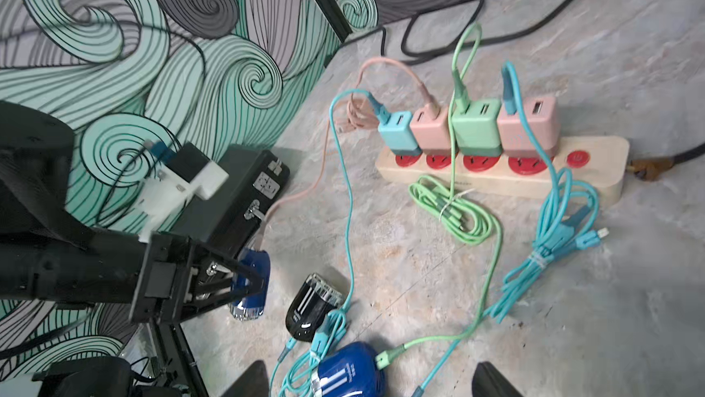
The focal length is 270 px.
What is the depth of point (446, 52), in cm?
44.0
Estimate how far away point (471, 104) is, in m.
0.255
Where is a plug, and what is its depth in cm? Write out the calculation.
Position in the image: (474, 123)
Edge pixels: (476, 101), (477, 155)
Size in the image = sqrt((477 - 476)**2 + (155 - 101)**2) = 54 px
Actual size ~ 4.9 cm
Distance = focal length * actual size / size in the image = 270 * 4.9 / 54 = 24.5 cm
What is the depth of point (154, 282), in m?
0.216
